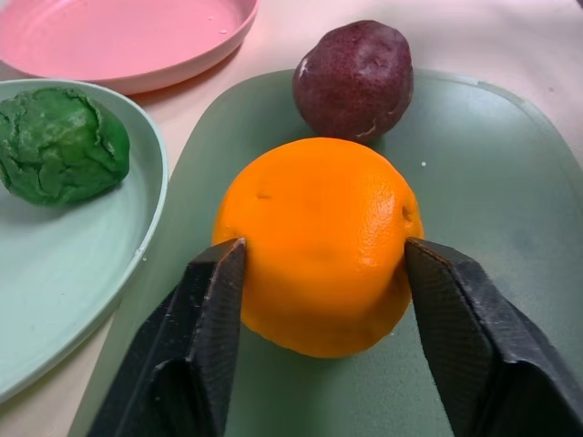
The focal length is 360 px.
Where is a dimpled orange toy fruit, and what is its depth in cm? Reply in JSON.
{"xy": [319, 240], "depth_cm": 9.6}
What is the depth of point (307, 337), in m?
0.103
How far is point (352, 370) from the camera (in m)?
0.127
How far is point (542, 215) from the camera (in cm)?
17.0
